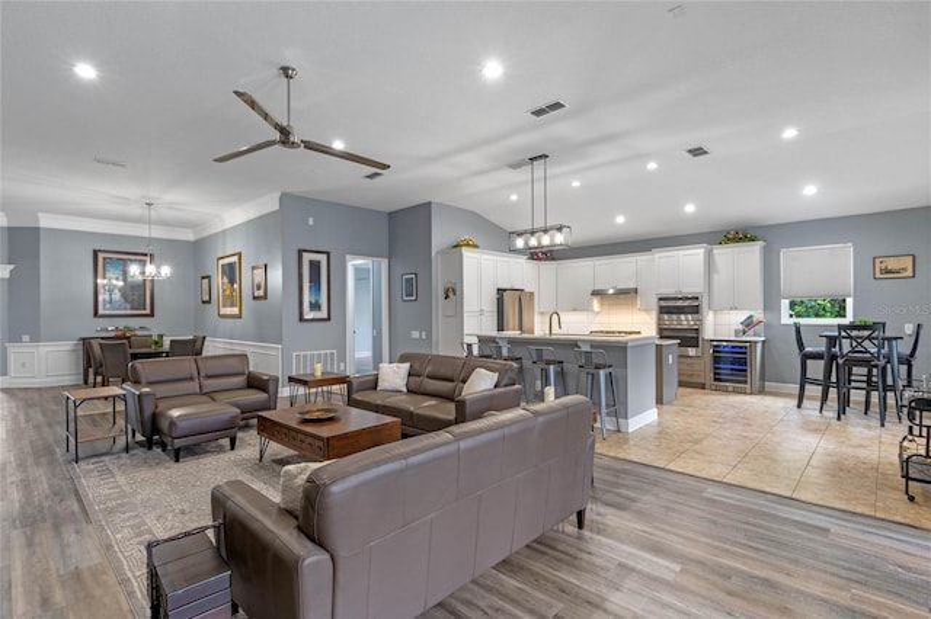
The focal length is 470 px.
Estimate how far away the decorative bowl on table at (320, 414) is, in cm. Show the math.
Edge pixels: (297, 416), (338, 413)
Physical span ≈ 35.1 cm
Apparent span = sqrt((338 - 297)^2 + (416 - 413)^2) = 41 px
Distance = focal length * physical span / apparent span = 470 * 35.1 / 41 = 402.4 cm
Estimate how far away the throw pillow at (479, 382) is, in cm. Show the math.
Edge pixels: (463, 385), (498, 377)
Physical span ≈ 35.0 cm
Apparent span = sqrt((498 - 463)^2 + (385 - 377)^2) = 36 px
Distance = focal length * physical span / apparent span = 470 * 35.0 / 36 = 456.9 cm
